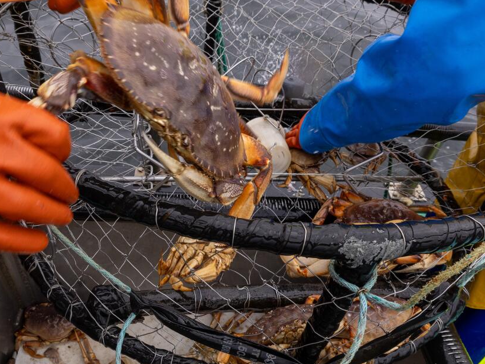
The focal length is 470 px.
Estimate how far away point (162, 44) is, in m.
0.573
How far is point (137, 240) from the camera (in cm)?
72.8
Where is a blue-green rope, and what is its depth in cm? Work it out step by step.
Pixel: (221, 49)
Edges: (219, 18), (223, 74)
Size in the image = √((223 − 219)² + (74 − 18)²) = 56 px
Actual size ≈ 11.9 cm
Depth = focal length × actual size ÷ size in the image = 470 × 11.9 ÷ 56 = 99.9 cm
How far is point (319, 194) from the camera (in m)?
0.781
